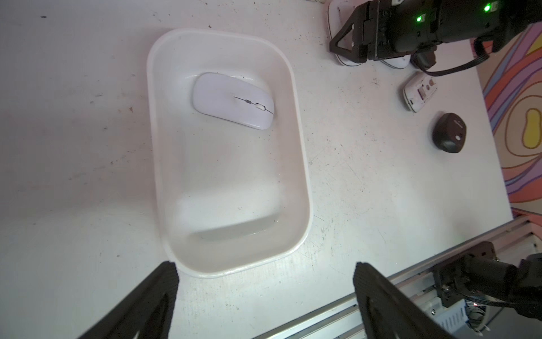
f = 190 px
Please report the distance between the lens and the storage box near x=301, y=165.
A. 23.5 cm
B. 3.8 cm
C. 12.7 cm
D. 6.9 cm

A

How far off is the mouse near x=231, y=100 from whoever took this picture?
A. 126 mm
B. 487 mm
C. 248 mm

C

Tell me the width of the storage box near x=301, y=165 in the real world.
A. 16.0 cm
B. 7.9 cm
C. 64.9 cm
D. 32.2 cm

A

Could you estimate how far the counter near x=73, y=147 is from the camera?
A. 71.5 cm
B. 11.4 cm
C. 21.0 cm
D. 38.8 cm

C

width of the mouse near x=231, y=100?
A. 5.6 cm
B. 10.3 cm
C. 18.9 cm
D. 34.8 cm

A

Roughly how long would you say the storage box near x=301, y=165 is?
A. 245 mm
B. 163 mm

A

